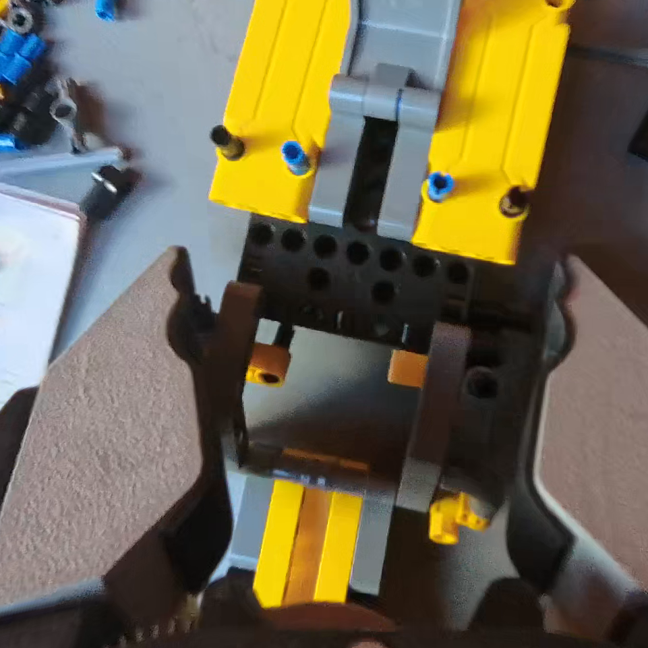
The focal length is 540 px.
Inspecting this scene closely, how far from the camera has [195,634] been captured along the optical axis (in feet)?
0.185

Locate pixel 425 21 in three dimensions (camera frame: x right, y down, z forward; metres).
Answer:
(0.022, -0.065, 0.111)

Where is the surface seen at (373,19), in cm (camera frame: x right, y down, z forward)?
(1.2, -6.7, 11.4)

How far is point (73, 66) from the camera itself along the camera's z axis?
0.169 metres

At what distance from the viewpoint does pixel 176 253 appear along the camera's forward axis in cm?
12.6

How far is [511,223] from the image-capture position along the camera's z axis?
11.4cm

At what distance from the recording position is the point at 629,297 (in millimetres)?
144

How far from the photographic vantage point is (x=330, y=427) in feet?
0.516

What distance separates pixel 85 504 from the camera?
0.242 feet

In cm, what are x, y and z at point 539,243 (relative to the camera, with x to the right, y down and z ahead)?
(6.2, -2.3, 14.8)

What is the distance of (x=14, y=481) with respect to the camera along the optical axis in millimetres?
78

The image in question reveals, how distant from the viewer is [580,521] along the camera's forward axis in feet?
0.216
